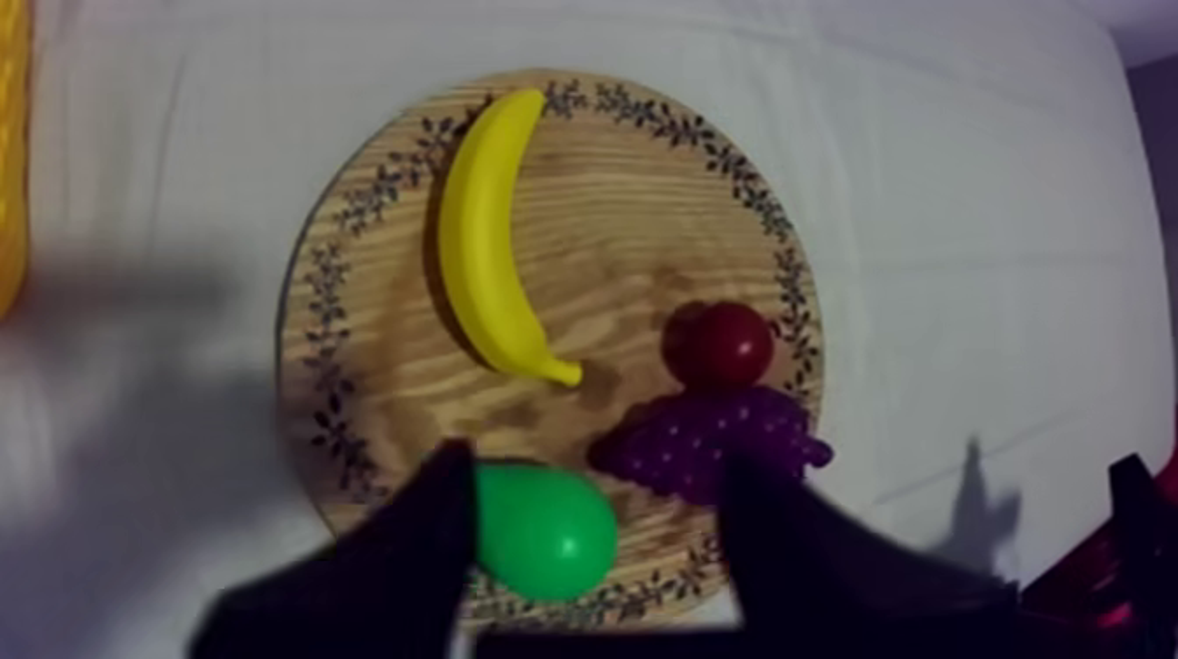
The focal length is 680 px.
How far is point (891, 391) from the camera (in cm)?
47.4
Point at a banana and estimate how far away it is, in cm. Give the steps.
Location: (484, 291)
Edges: (483, 113), (518, 373)
Size in the image = √((518 - 483)² + (373 - 113)²) = 262 px
Real size ≈ 13.2 cm
Depth = focal length × real size / size in the image = 680 × 13.2 / 262 = 34.3 cm
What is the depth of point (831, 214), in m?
0.465
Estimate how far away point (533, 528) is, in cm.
30.0
